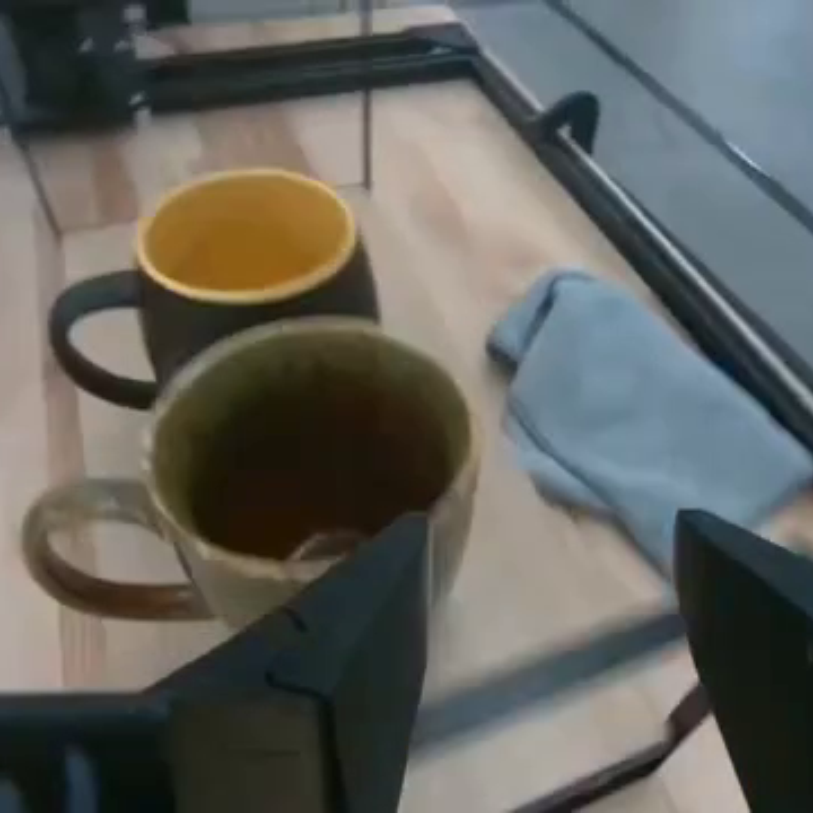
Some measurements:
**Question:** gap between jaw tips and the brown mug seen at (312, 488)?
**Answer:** The brown mug seen at (312, 488) is 19.8 cm away.

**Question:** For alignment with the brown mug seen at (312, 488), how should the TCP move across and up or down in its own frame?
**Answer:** The alignment correction needed for the brown mug seen at (312, 488) in the gripper frame is 7.9 cm to the left and 7.6 cm down.

